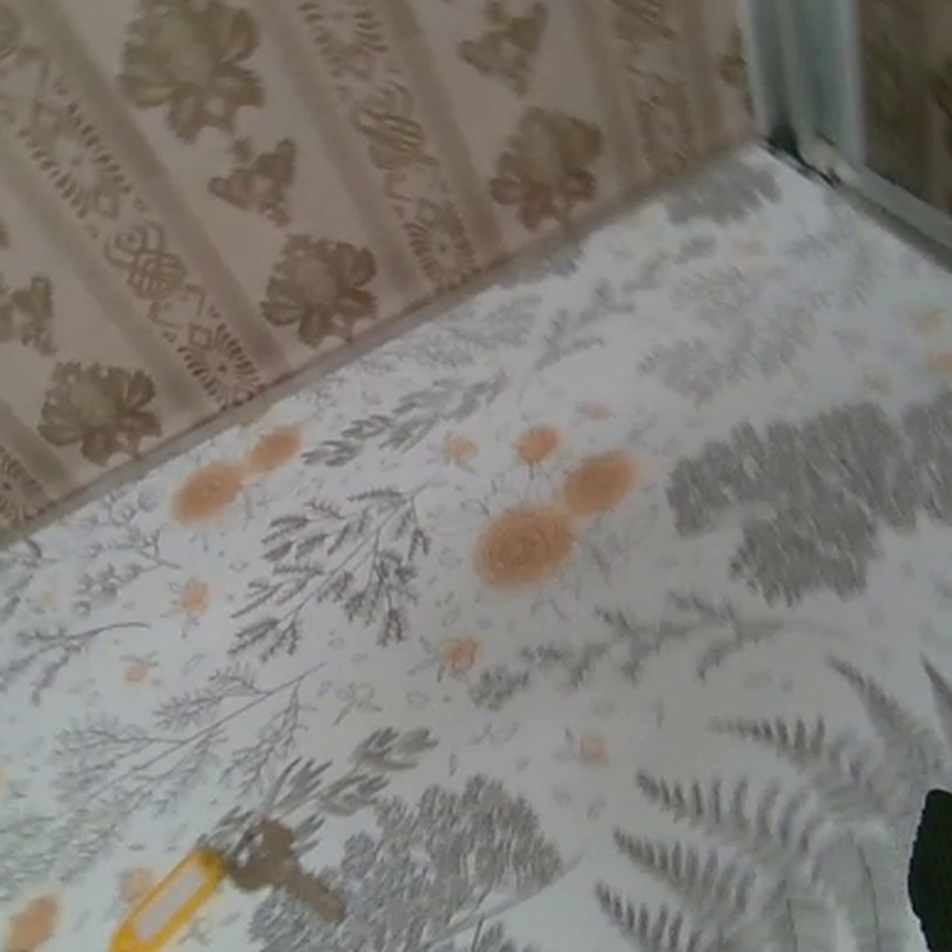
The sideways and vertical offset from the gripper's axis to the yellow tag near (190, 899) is 0.09 m left and 0.21 m down.
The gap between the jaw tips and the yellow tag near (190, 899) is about 0.29 m.
